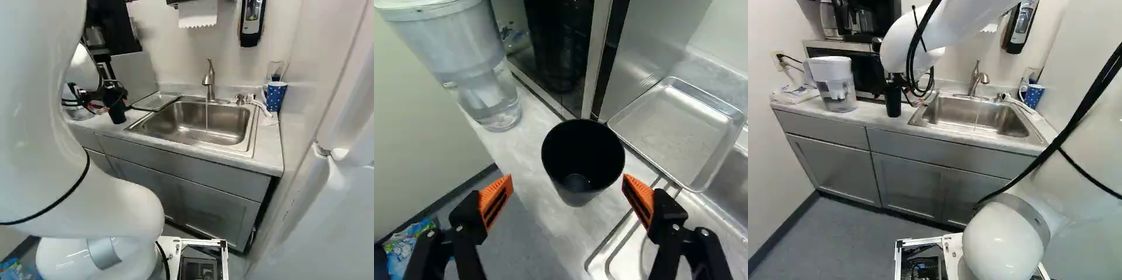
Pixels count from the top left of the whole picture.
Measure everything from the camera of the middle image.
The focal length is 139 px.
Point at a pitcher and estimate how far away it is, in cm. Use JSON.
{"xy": [453, 43], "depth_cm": 17.6}
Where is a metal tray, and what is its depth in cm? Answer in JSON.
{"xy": [672, 131], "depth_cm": 35.9}
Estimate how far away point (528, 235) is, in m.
0.891
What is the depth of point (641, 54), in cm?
23.1
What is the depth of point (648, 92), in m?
0.408
